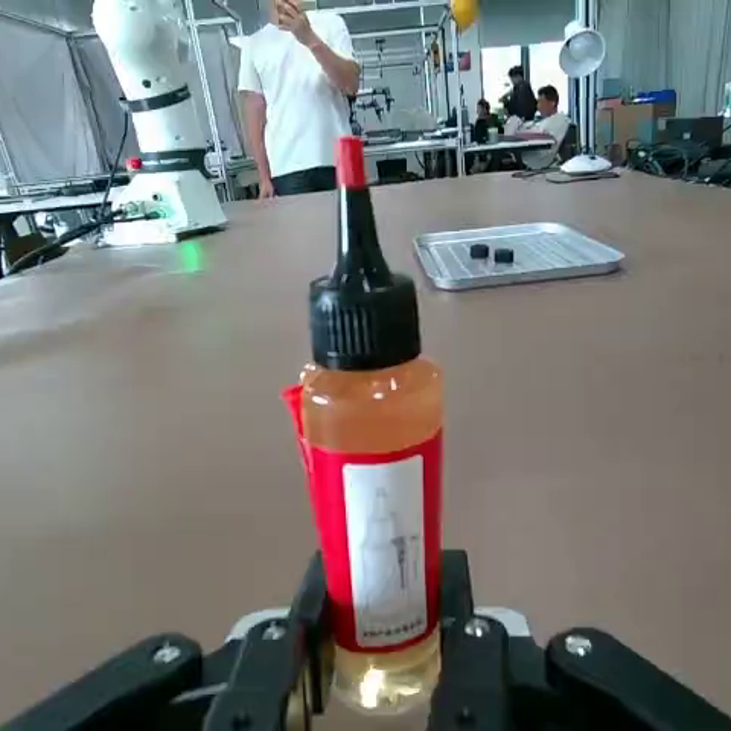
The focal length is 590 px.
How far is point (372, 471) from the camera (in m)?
0.115
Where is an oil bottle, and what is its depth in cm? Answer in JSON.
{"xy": [372, 488], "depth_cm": 11.6}
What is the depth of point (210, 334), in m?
0.508
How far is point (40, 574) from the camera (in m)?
0.230
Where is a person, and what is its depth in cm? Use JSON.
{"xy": [299, 92], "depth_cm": 226.8}
